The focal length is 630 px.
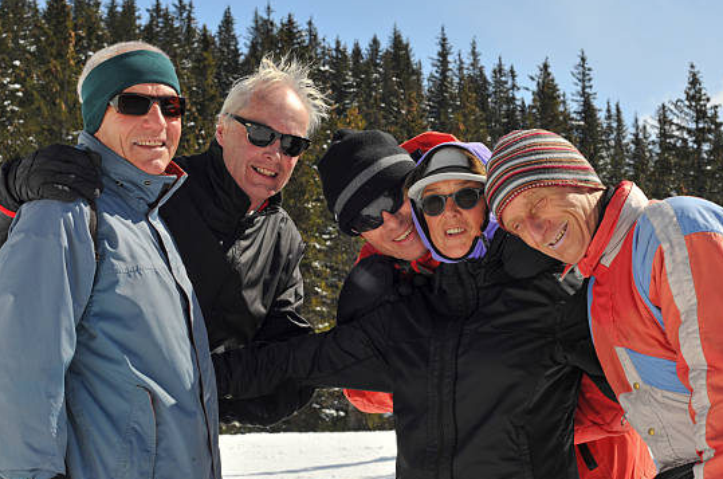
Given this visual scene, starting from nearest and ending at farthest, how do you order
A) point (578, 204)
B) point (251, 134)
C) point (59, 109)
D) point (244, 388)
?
1. point (578, 204)
2. point (244, 388)
3. point (251, 134)
4. point (59, 109)

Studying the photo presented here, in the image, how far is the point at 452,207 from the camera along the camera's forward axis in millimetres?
2780

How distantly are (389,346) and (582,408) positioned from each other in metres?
0.85

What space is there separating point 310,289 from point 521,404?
24.5 meters

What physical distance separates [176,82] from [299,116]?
3.78 feet

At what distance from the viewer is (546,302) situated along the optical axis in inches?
102

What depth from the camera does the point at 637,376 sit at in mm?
2134

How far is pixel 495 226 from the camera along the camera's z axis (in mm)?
2752

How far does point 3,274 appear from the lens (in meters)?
1.93

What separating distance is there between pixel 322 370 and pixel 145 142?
134cm

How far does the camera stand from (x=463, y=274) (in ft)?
8.93

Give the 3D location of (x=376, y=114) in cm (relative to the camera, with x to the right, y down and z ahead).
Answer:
(111, -939, 4789)

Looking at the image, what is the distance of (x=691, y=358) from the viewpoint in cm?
183

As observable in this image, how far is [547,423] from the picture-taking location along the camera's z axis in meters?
2.51

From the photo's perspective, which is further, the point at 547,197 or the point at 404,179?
the point at 404,179

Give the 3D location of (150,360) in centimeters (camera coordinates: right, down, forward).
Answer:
(-73, 42, 217)

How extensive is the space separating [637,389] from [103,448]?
1.78m

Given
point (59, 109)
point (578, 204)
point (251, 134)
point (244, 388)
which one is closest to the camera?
point (578, 204)

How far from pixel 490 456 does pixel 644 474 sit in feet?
2.62

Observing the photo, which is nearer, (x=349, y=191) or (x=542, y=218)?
(x=542, y=218)

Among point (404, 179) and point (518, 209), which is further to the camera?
point (404, 179)

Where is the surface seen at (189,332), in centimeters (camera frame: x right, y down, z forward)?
(-65, 35, 241)

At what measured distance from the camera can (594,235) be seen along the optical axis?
7.40 ft
